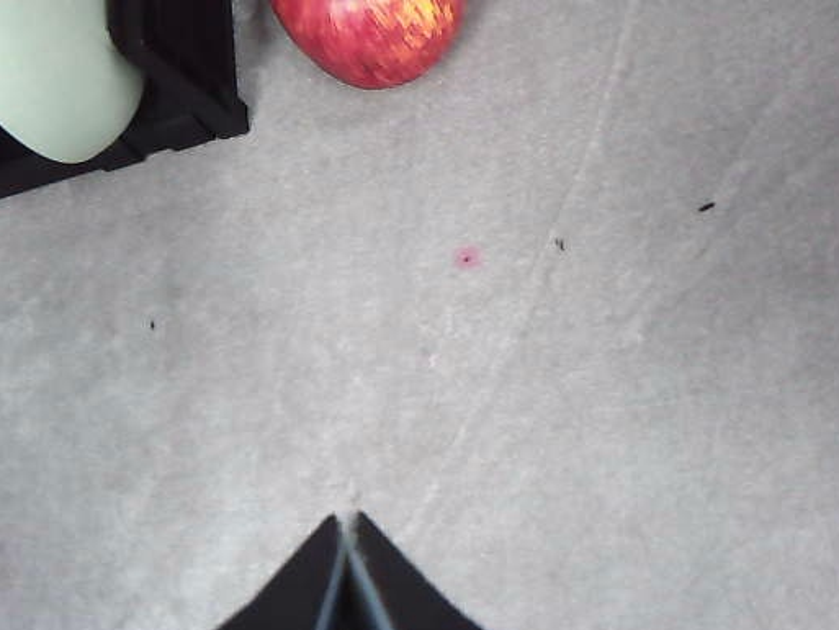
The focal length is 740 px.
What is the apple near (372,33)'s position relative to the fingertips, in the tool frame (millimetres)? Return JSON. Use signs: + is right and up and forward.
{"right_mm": 9, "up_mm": 97, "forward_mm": 189}
